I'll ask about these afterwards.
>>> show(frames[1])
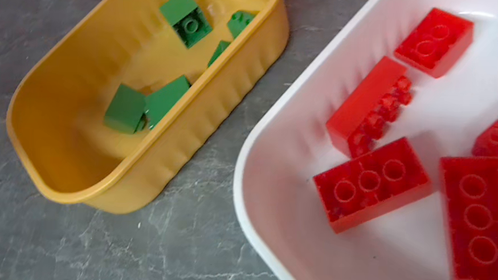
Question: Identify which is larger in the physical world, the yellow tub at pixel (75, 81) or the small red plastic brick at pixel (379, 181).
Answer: The yellow tub.

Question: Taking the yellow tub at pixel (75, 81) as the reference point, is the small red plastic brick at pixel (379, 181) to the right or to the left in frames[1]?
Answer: Right.

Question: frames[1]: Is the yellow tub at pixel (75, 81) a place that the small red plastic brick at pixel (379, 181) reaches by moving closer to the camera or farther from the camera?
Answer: Farther.

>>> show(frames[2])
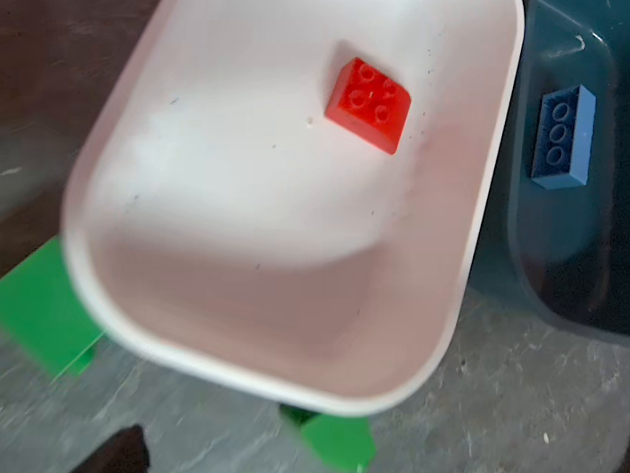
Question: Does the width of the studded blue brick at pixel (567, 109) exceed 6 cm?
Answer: Nope.

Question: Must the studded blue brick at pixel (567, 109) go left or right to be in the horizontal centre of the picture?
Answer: Left.

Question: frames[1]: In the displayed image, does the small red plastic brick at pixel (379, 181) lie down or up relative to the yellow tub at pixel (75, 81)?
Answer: Down.

